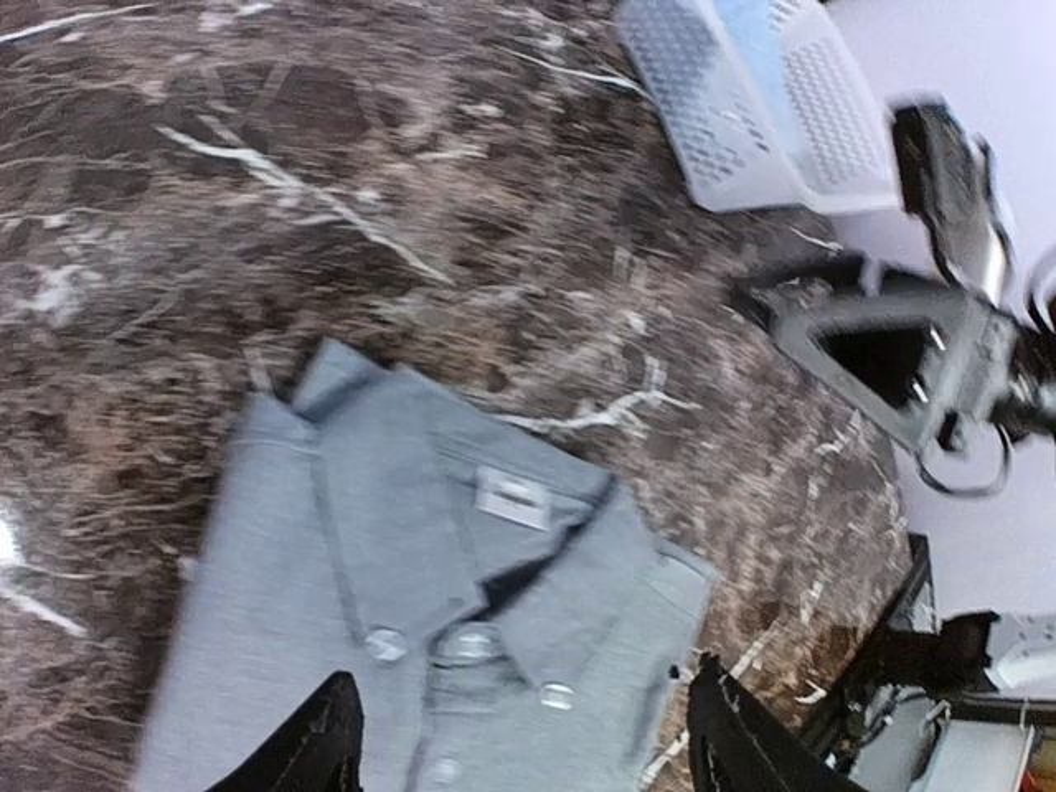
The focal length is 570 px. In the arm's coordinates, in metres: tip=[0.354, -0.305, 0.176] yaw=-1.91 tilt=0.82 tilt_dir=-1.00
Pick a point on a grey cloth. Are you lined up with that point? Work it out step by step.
Grey cloth: pixel (353, 556)
Spot straight below the gripper: (345, 603)
Offset right in the picture ≈ 0.003 m
Offset up in the picture ≈ 0.017 m
Picture right, in the arm's axes = (cos(yaw), sin(yaw)) = (cos(-1.91), sin(-1.91)) = (-0.333, -0.943)
Picture up, in the arm's axes = (-sin(yaw), cos(yaw)) = (0.943, -0.333)
Move = offset right · picture right + offset up · picture up = 0.003 · (-0.333, -0.943) + 0.017 · (0.943, -0.333) = (0.015, -0.008) m
New position = tip + move = (0.354, -0.305) + (0.015, -0.008) = (0.369, -0.313) m
Length of the move = √(0.015² + (-0.008)²) = 0.017 m
Lined up (within 0.02 m)? 0.017 < 0.02, so yes
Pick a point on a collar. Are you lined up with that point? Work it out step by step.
Collar: pixel (405, 446)
Spot straight below the gripper: (345, 603)
Offset right in the picture ≈ 0.025 m
Offset up in the picture ≈ 0.061 m
Picture right, in the arm's axes = (cos(yaw), sin(yaw)) = (cos(-1.91), sin(-1.91)) = (-0.333, -0.943)
Picture up, in the arm's axes = (-sin(yaw), cos(yaw)) = (0.943, -0.333)
Move = offset right · picture right + offset up · picture up = 0.025 · (-0.333, -0.943) + 0.061 · (0.943, -0.333) = (0.049, -0.044) m
New position = tip + move = (0.354, -0.305) + (0.049, -0.044) = (0.403, -0.349) m
Length of the move = √(0.049² + (-0.044)²) = 0.066 m
Lined up (within 0.02 m)? 0.066 ≥ 0.02, so no
